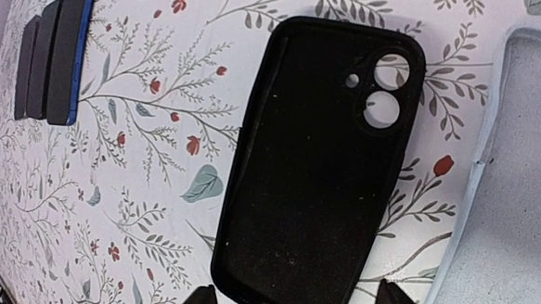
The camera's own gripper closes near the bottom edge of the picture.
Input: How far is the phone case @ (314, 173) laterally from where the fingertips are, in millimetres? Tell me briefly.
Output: Roughly 9 mm to the right for the phone case @ (314, 173).
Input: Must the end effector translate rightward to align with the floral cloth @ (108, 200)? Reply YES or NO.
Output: NO
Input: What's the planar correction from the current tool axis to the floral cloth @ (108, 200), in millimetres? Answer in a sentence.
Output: To center the floral cloth @ (108, 200) on the tool axis, the gripper moves 149 mm to the left and 52 mm down.
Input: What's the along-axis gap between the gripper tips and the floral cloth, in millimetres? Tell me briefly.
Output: About 119 mm along the axis.
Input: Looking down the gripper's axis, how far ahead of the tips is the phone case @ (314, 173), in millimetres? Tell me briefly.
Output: Around 63 mm forward.
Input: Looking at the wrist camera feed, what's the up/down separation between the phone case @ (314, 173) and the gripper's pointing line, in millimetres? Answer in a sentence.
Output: The phone case @ (314, 173) is 10 mm up.
